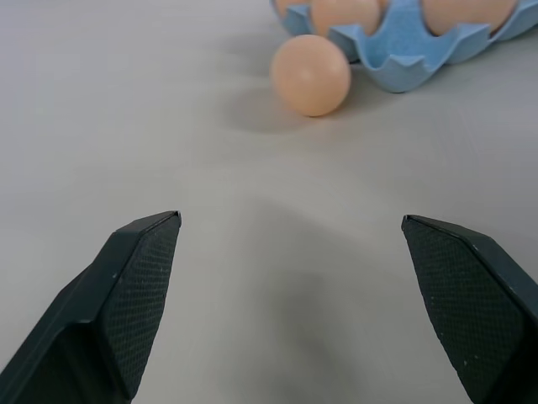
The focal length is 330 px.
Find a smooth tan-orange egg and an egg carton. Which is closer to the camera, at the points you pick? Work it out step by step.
Smooth tan-orange egg: pixel (311, 71), depth ~ 17.0 cm
Egg carton: pixel (402, 55), depth ~ 19.2 cm
Depths: 17.0 < 19.2
Closer to the camera: smooth tan-orange egg
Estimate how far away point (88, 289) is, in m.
0.060
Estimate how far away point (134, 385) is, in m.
0.068
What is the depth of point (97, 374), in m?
0.060
